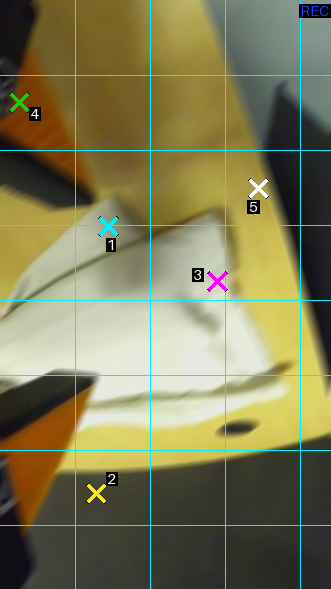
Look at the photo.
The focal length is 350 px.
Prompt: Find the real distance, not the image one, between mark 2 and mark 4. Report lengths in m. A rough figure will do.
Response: 0.64 metres.

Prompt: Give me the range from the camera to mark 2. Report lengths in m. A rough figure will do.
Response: 0.56 metres.

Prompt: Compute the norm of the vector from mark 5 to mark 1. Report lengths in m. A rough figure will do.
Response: 0.10 metres.

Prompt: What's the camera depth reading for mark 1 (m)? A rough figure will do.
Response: 0.20 metres.

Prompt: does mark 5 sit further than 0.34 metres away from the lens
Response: Nope.

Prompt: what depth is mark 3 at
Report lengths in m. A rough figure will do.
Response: 0.21 metres.

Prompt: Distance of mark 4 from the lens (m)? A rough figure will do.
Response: 0.09 metres.

